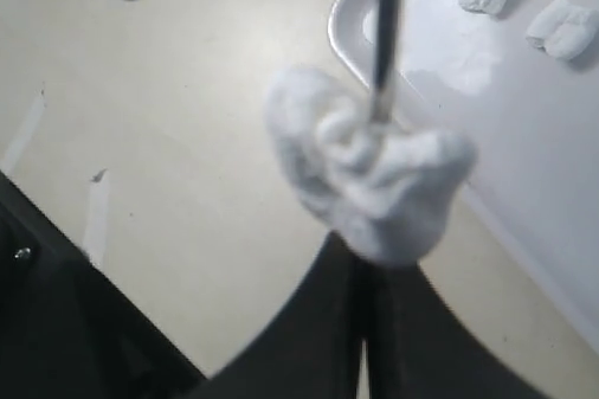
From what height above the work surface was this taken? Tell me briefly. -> It's 28.3 centimeters up.
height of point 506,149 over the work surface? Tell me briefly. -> Its height is 0.0 centimeters.
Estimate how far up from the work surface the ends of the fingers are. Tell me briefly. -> The tips are 17.2 centimeters up.
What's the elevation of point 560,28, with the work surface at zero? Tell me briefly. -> Its height is 1.6 centimeters.
